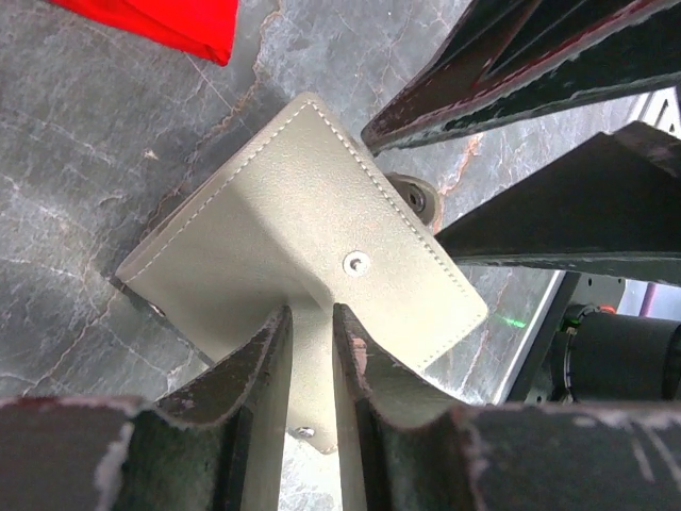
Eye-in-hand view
How far into the scene is the spot at pixel <491, 298>, counting from the camera? No need to be exact.
Roughly 27 cm
Tell me the distance from the viewpoint to the spot at pixel <193, 188>. No need to be exact.
Roughly 15 cm
the spot at pixel <677, 212> further from lens than the spot at pixel <359, 119>
Nope
